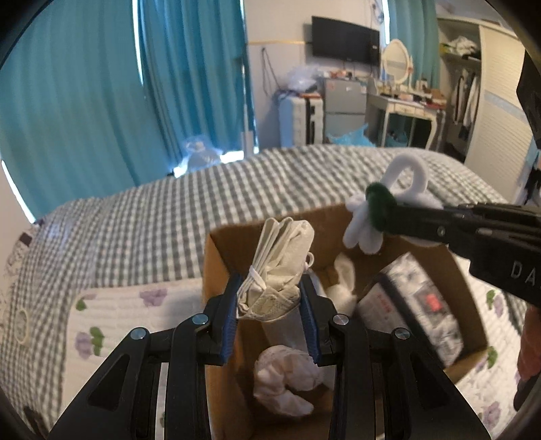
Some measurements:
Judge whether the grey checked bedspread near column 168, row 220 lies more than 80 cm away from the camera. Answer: nope
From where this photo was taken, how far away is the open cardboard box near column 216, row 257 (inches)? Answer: 7.0 in
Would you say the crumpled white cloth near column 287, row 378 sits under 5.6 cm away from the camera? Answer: nope
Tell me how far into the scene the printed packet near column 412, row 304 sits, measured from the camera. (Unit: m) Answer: 0.134 m
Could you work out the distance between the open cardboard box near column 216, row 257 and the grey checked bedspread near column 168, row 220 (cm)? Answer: 20.1 cm
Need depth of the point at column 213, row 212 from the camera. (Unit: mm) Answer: 329 mm
